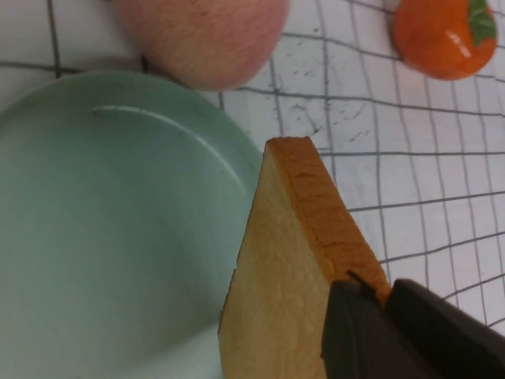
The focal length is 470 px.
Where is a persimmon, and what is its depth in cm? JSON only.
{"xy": [443, 28], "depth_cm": 34.8}
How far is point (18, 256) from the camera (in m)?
0.193
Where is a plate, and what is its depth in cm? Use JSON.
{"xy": [81, 240], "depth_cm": 21.0}
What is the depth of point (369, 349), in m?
0.087
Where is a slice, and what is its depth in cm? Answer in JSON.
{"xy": [303, 245], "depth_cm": 14.5}
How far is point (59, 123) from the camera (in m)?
0.208
